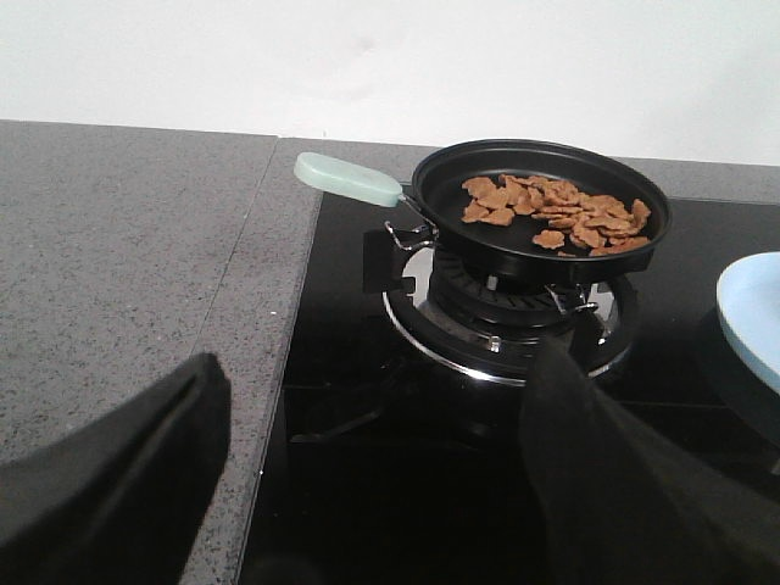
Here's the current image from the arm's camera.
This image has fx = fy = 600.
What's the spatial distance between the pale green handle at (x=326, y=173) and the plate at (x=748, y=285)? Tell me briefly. I'd say 31.4 cm.
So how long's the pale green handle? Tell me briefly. Roughly 6.3 cm.
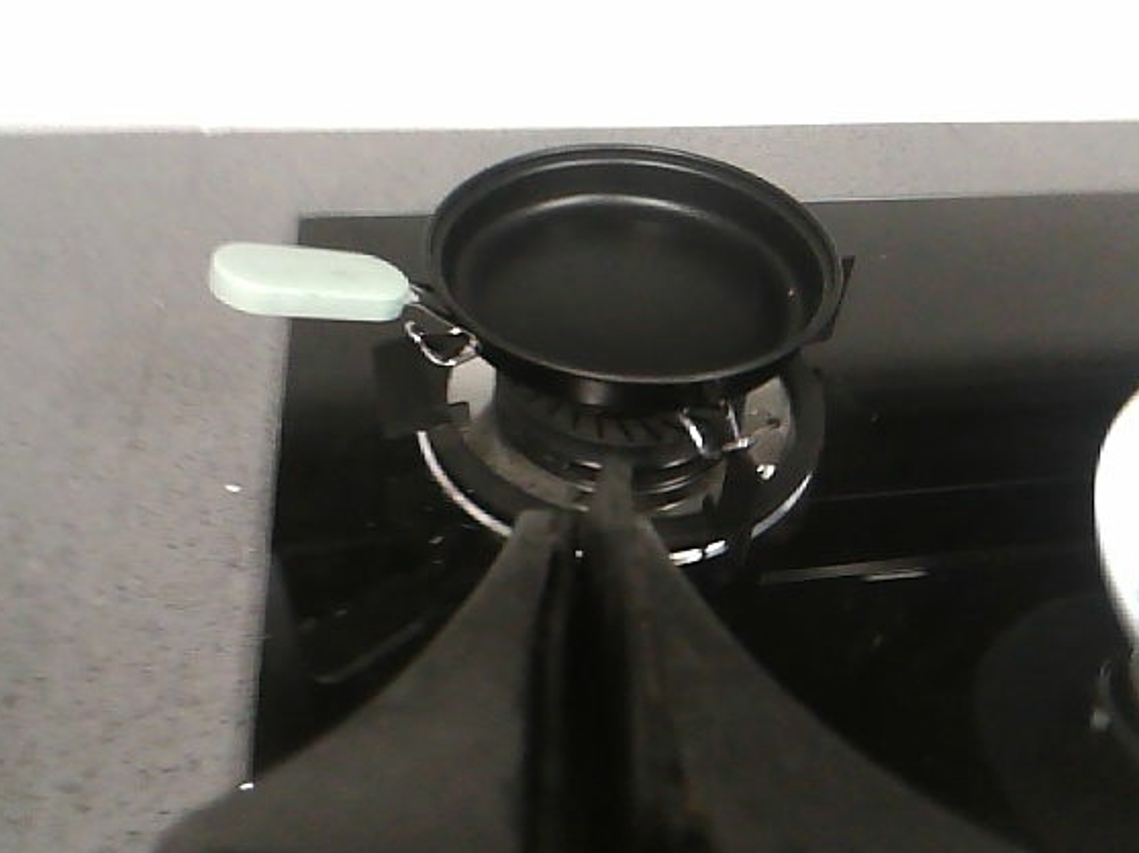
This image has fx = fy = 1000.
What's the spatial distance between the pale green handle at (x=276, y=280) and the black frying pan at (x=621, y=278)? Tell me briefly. I'd say 15.3 cm.
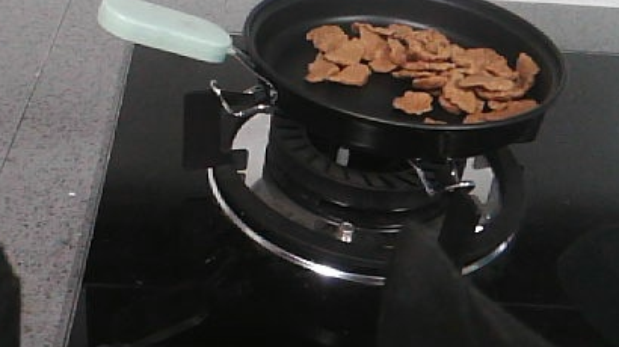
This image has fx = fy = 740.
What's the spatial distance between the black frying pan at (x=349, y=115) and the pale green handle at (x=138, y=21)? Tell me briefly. I'd say 10.3 cm.
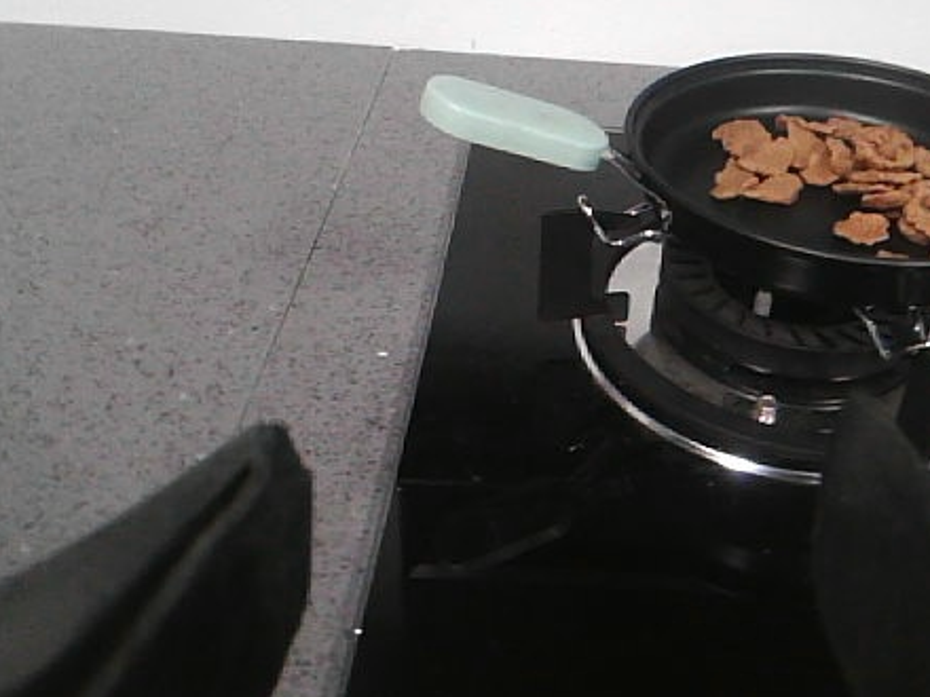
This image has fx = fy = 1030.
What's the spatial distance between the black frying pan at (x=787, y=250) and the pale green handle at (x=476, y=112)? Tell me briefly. I'd say 10.8 cm.
